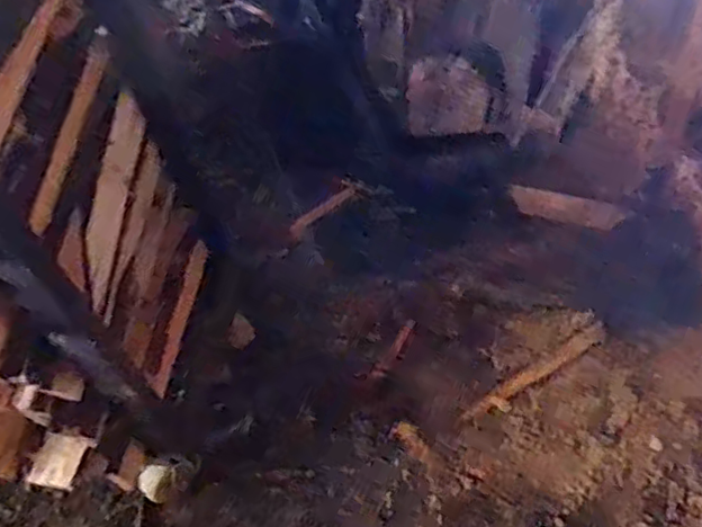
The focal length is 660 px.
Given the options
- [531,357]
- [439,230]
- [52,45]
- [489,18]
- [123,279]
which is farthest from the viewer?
[439,230]

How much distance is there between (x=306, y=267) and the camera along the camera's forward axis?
1.519 m

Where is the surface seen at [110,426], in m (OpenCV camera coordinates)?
(-0.324, 0.225, 0.973)

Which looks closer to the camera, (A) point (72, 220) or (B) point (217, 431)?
(A) point (72, 220)

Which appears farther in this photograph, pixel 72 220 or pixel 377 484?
pixel 377 484

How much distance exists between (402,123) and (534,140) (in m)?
0.295

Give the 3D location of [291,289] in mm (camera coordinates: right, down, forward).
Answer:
(-121, 59, 1480)

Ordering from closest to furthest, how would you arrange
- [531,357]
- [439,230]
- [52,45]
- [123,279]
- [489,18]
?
1. [52,45]
2. [123,279]
3. [489,18]
4. [531,357]
5. [439,230]

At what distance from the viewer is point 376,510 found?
122.6cm

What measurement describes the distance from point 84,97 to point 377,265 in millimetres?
784

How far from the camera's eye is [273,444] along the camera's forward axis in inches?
51.42

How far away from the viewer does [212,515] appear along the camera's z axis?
1240 mm

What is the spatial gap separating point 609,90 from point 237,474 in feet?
3.736

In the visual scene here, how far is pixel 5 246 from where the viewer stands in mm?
712

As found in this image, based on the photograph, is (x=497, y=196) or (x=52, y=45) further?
(x=497, y=196)

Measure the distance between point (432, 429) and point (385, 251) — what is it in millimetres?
440

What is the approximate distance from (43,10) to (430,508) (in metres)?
0.973

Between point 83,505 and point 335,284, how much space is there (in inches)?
25.24

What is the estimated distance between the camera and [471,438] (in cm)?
129.5

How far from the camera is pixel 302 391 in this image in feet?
4.460

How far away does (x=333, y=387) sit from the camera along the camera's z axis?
4.428ft

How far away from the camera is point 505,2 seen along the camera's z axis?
120.8 cm

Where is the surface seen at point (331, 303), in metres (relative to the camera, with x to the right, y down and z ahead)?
(-0.036, 0.085, 1.424)
